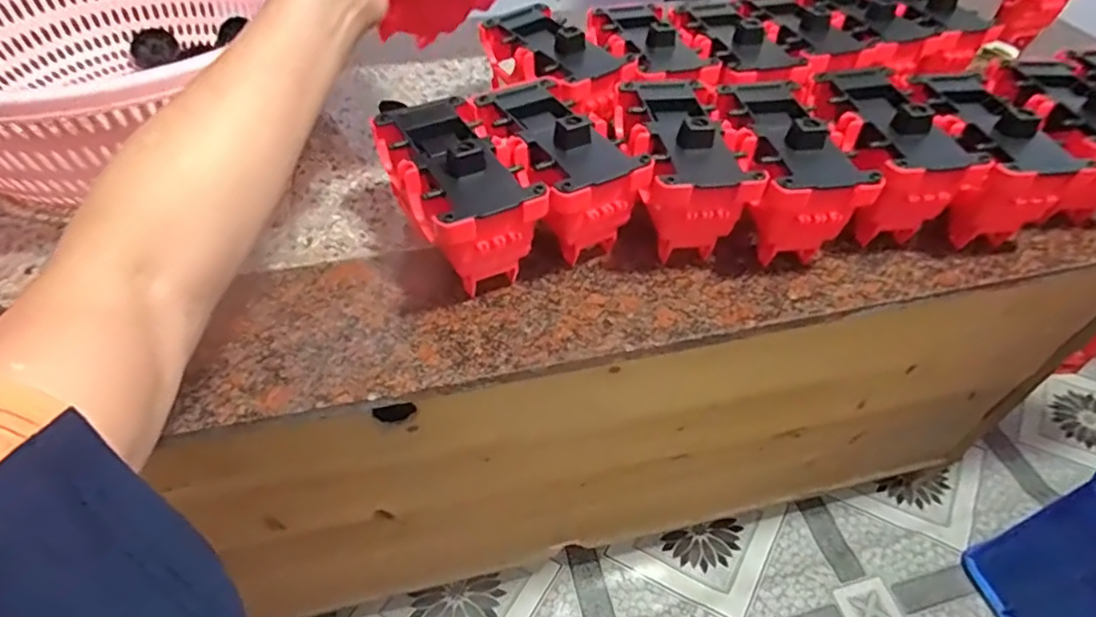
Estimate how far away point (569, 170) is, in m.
0.426
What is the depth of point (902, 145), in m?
0.452
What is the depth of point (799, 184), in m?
0.436
